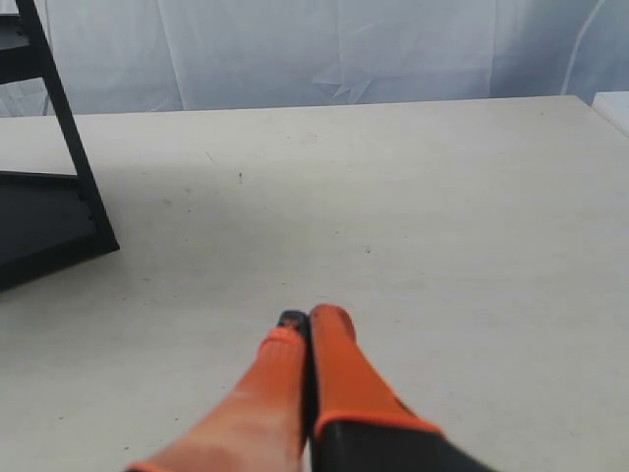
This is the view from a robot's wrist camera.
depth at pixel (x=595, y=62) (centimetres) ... 68.9
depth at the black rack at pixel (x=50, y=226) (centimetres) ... 44.4
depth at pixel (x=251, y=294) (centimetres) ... 37.5
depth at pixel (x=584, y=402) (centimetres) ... 28.9
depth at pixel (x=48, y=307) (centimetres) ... 37.2
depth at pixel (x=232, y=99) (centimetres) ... 73.7
